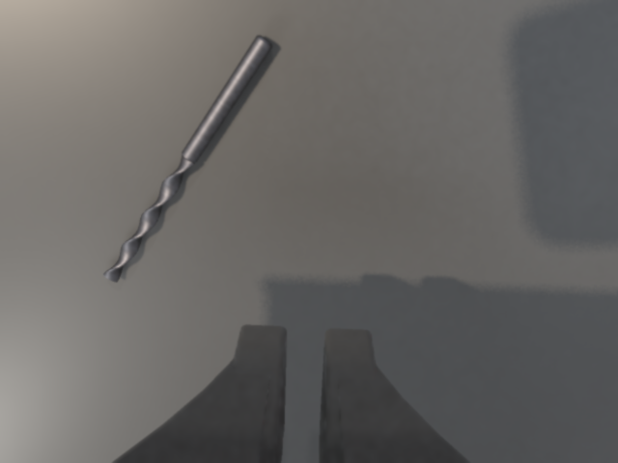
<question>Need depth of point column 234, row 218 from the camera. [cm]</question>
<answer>~11 cm.</answer>
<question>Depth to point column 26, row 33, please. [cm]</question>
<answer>~10 cm.</answer>
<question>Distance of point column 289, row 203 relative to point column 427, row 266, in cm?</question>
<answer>~3 cm.</answer>
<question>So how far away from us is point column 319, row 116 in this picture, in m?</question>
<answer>~0.10 m.</answer>
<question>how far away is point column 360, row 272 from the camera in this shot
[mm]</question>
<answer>~116 mm.</answer>
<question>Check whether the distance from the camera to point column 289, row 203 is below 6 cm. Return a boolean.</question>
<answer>False</answer>
